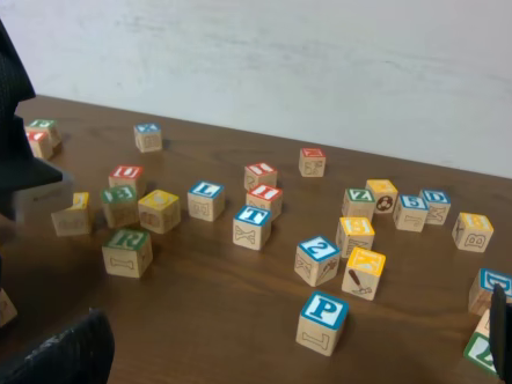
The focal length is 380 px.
Estimate the camera's range to the cube located at (323, 312). [cm]
27.6 centimetres, roughly.

What's the minimum gripper opening that fits around the cube located at (323, 312) (cm)?
3.1 centimetres or so.

